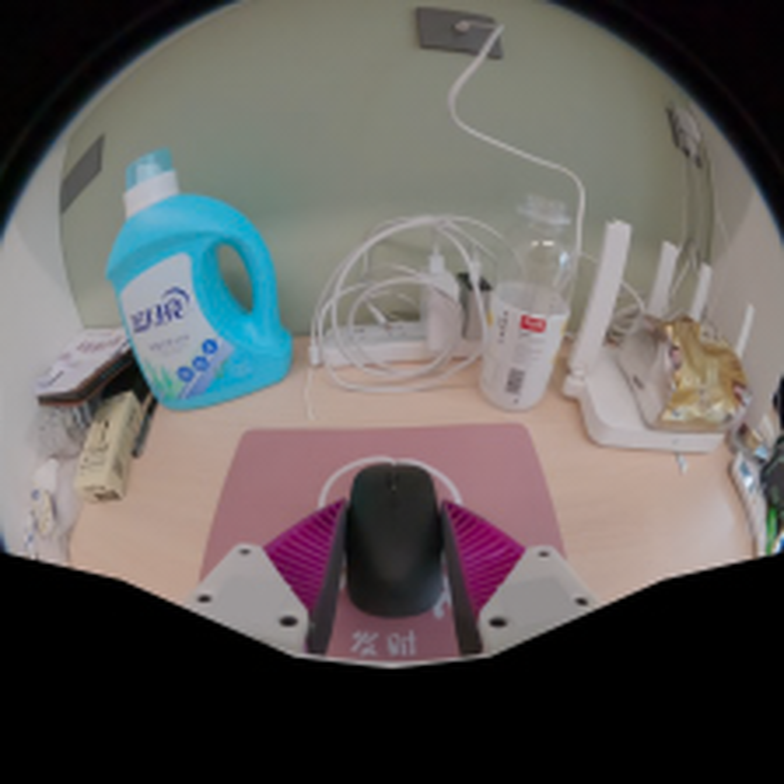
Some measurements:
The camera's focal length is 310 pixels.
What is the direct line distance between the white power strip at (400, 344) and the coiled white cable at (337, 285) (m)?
I get 0.104 m.

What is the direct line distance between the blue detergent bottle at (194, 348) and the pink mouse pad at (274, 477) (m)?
Somewhere around 0.145 m.

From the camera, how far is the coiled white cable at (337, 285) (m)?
Its depth is about 0.231 m.

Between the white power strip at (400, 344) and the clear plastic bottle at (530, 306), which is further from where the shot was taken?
Probably the white power strip.

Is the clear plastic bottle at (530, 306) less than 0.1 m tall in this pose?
No.

